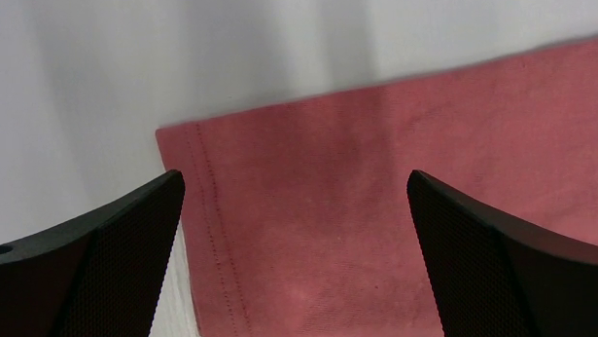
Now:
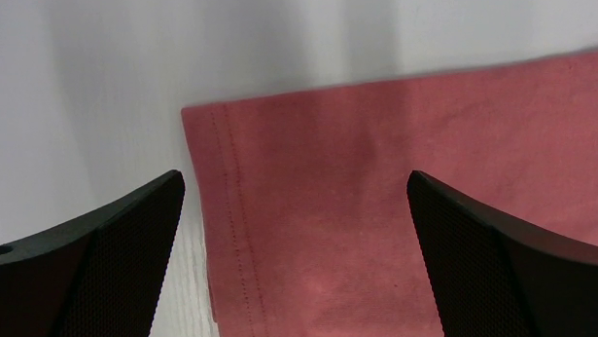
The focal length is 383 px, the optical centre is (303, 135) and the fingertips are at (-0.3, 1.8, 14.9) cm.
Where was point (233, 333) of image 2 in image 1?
out of view
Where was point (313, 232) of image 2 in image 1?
[292, 241]
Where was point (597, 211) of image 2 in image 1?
[563, 200]
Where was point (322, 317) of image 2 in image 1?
[306, 323]
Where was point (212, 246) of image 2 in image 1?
[194, 262]
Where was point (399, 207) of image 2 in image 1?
[374, 211]
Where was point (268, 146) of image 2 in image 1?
[243, 160]
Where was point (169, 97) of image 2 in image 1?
[144, 120]
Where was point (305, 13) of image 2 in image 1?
[280, 29]
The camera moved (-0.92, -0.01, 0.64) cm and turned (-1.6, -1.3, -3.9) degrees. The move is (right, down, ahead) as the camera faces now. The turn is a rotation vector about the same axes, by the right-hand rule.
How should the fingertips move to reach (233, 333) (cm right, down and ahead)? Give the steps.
Match in image 1: out of view, so can't triangulate
Depth by eye ≈ 18.3 cm
Right of the camera = (x - centre x) × depth / focal length = (233 - 303) × 18.3 / 383 = -3.3 cm
Down from the camera = (y - centre y) × depth / focal length = (333 - 135) × 18.3 / 383 = 9.5 cm
From the fingertips = (right, down, depth) - fingertips = (-3.3, 9.5, 18.3) - (-0.3, 1.8, 14.9) = (-3.0, 7.7, 3.4) cm
Between the fingers? no
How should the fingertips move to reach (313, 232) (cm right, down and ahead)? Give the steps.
Match in image 1: (292, 241)
Lens distortion: small
Corrected for the turn = (292, 241) rotated by (1.6, 1.3, 3.9) degrees = (294, 229)
Parallax in x = 294 - 313 = -19 px
Pixels from centre = 294 - 303 = -9 px
Depth = (focal length × move right - pixels from centre × move ahead) / parallax = (383 × (-0.92) - (-9) × 0.64) / (-19) = (-352.36 - (-5.76)) / (-19) = -346.6 / (-19) = 18.2 cm
Right of the camera = (x - centre x) × depth / focal length = (313 - 303) × 18.2 / 383 = 0.5 cm
Down from the camera = (y - centre y) × depth / focal length = (232 - 135) × 18.2 / 383 = 4.6 cm
From the fingertips = (right, down, depth) - fingertips = (0.5, 4.6, 18.2) - (-0.3, 1.8, 14.9) = (0.8, 2.8, 3.3) cm
Between the fingers? no
